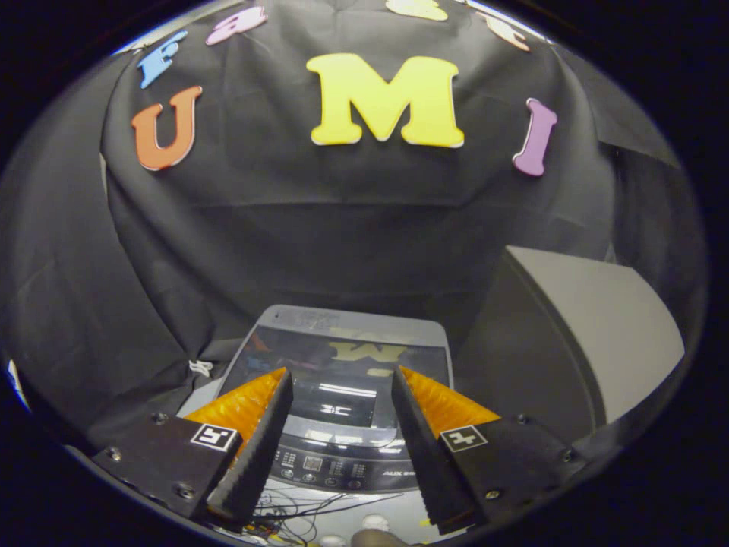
the depth at the point at (439, 271)? Measure in millimeters.
Answer:
About 646mm
closest to cam between the point at (160, 309) and the point at (197, 183)?
Answer:
The point at (197, 183)
Guess how far the point at (307, 260) is from the lens. Measure in millimeters.
Answer:
About 635mm
distance from camera to the point at (214, 247)? Measure in millimeters.
Answer:
About 609mm
For this image, determine the depth of the point at (501, 204). Measure in millimeters.
Answer:
About 540mm
